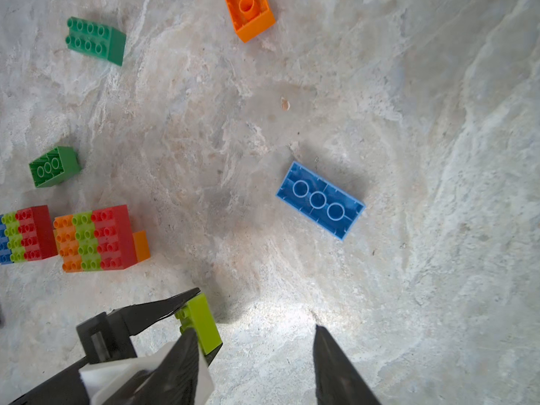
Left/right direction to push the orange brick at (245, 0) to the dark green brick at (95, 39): left.
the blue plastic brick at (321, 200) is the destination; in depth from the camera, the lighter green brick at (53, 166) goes closer
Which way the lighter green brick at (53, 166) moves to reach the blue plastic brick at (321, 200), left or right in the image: right.
